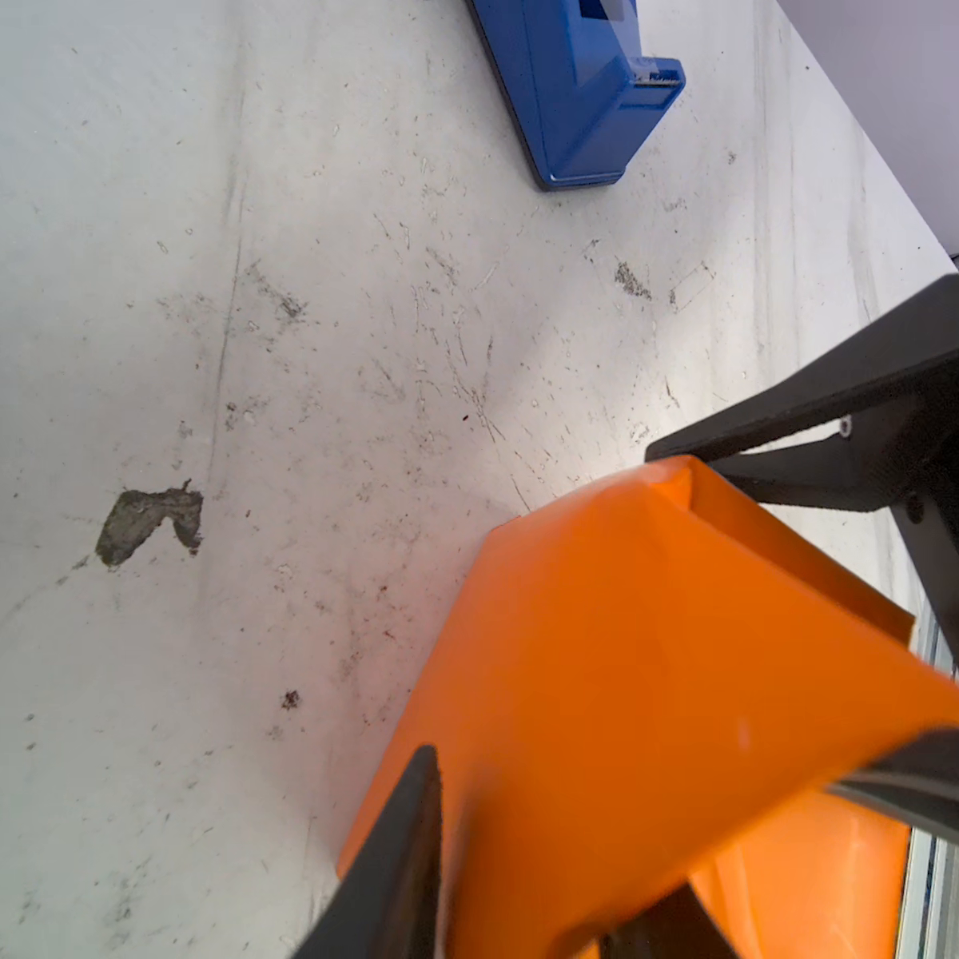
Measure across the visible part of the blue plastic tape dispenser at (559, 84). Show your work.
True span ≈ 7.1 cm
Edge pixels: (509, 104), (642, 53)
Apparent span = sqrt((642 - 509)^2 + (104 - 53)^2) = 142 px
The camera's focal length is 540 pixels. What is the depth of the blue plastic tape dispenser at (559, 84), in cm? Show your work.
Depth = focal length * true span / apparent span = 540 * 7.1 / 142 = 27.0 cm
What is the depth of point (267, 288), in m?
0.210
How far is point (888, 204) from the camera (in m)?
0.497
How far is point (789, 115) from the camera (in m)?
0.432
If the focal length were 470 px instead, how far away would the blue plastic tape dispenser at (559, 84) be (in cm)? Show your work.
Depth = focal length * true span / apparent span = 470 * 7.1 / 142 = 23.5 cm
